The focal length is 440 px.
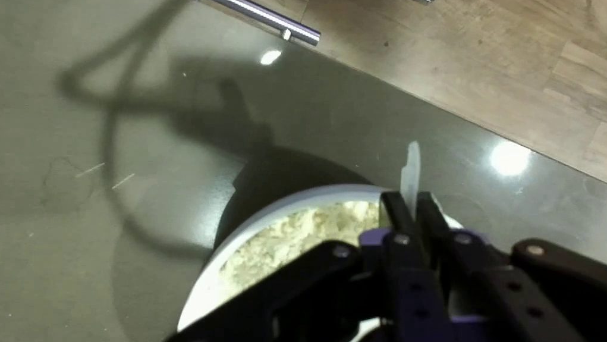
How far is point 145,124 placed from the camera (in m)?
0.246

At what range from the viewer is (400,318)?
0.279ft

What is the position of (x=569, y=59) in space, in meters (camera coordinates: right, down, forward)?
(0.736, -0.308, 1.168)

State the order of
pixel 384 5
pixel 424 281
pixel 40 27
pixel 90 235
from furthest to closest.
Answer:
1. pixel 384 5
2. pixel 90 235
3. pixel 40 27
4. pixel 424 281

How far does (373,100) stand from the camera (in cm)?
25.2

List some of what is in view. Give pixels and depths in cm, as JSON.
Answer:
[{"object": "powder", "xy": [299, 234], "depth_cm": 20.2}]

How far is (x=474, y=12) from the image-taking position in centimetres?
112.5

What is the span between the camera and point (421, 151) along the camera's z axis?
10.16 inches

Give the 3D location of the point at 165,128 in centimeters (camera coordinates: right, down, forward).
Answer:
(-7.6, -2.4, 24.7)

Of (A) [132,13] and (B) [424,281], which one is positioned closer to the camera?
(B) [424,281]

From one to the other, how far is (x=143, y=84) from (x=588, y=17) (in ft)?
4.292

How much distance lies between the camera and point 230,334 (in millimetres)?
90

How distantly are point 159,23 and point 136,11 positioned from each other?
0.012 m

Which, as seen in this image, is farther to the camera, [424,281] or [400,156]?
[400,156]

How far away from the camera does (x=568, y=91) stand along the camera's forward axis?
1.184m

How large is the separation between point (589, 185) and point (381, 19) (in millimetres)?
937

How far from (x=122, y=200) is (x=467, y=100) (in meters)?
1.085

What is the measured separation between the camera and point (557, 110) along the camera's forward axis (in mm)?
1191
